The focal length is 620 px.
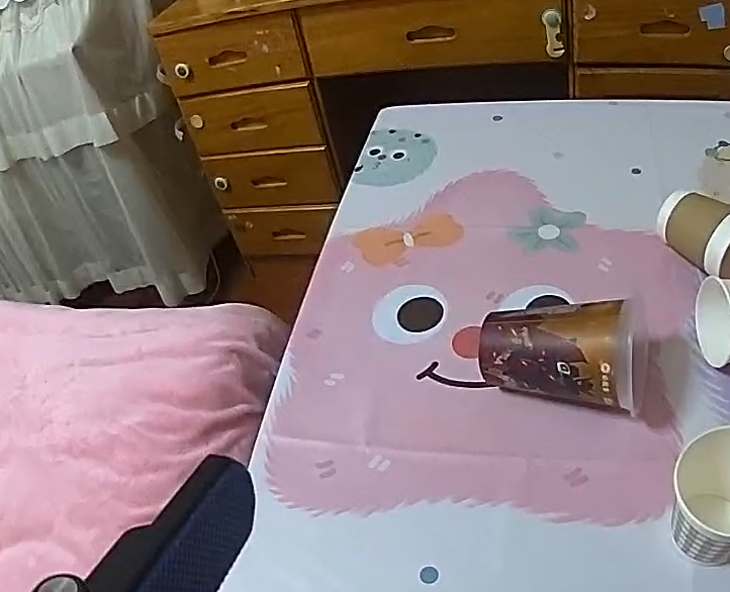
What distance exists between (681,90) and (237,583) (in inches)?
57.00

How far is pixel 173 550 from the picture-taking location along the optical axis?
0.094 m

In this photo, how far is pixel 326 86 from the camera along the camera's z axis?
1683 mm

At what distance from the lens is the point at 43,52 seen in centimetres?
158.8

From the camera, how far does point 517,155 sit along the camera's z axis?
2.980ft

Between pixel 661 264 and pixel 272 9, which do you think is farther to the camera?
pixel 272 9

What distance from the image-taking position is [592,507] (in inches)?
20.40

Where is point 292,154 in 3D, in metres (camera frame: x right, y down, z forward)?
(-0.225, -0.416, 1.818)

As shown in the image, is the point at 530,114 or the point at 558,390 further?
the point at 530,114

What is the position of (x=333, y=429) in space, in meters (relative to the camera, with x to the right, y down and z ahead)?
(-0.037, 0.141, 0.653)

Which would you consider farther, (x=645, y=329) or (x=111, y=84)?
(x=111, y=84)

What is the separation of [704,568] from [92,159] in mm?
1934

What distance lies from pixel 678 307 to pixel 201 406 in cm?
69.7

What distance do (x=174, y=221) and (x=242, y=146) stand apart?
390 millimetres

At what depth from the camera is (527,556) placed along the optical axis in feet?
1.659

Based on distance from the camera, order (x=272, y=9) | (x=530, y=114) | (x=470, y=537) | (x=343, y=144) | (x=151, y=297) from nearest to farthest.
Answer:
(x=470, y=537), (x=530, y=114), (x=272, y=9), (x=343, y=144), (x=151, y=297)

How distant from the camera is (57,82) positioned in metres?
1.638

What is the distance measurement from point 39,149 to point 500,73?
4.827 ft

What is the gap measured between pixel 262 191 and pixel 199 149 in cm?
24.7

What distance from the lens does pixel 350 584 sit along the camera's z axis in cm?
52.8

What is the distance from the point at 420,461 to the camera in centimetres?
60.1

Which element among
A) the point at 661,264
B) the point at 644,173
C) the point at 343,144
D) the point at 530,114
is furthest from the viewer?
the point at 343,144

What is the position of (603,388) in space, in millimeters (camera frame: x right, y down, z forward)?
(210, 85, 522)
